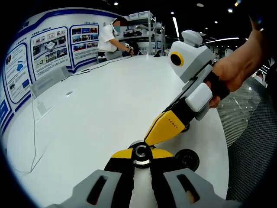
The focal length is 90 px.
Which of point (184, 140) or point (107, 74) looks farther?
point (107, 74)

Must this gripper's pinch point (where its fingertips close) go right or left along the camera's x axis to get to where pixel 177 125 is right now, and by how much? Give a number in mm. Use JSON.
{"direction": "right", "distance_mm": 36}

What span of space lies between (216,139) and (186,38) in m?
0.204

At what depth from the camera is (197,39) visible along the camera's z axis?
0.323 feet

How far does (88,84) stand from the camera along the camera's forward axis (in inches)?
15.95

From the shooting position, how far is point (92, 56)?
1999 mm

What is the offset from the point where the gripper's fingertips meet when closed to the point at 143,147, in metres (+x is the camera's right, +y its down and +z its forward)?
(0.001, 0.003, 0.012)

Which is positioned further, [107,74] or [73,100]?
[107,74]

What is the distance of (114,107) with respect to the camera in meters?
0.241

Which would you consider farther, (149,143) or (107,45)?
(107,45)

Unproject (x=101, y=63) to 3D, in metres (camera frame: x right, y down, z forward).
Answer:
(-0.490, -0.534, 0.995)

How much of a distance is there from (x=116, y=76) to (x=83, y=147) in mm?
398

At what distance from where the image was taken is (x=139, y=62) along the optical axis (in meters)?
0.815

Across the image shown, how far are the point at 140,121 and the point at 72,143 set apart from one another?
16.4 centimetres

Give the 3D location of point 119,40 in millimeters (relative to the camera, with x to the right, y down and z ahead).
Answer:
(-617, -1882, 2082)

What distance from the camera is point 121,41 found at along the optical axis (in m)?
2.263

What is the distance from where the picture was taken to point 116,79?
0.423 m

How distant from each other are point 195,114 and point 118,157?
0.314 ft

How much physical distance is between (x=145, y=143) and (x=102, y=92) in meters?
0.262

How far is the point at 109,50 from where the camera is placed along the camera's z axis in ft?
3.979

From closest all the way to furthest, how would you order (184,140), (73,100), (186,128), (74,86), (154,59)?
(184,140) < (186,128) < (73,100) < (74,86) < (154,59)

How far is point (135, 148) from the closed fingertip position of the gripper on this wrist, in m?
0.016

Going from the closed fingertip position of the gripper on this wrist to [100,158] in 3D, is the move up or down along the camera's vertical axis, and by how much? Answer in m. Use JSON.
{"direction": "down", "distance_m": 0.031}

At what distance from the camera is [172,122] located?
0.093 m

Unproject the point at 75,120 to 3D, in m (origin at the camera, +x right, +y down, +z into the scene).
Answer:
(-0.177, 0.039, 0.201)

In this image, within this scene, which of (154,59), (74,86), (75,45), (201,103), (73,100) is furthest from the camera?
(75,45)

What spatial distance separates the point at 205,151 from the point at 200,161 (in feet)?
0.081
